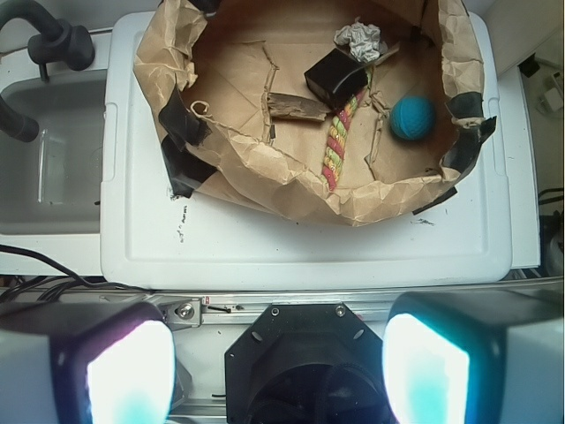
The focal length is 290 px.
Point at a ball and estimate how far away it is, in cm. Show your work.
Position in the image: (413, 117)
Endpoints: (389, 118), (434, 118)
Span in the image = 434 - 389 = 45 px
Physical span: about 3.9 cm
Distance = focal length * physical span / span in the image = 290 * 3.9 / 45 = 25.1 cm
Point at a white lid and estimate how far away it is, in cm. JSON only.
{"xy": [310, 247], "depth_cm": 28.0}
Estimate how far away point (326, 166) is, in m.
0.28
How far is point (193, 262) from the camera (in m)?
0.28
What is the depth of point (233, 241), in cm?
28.2
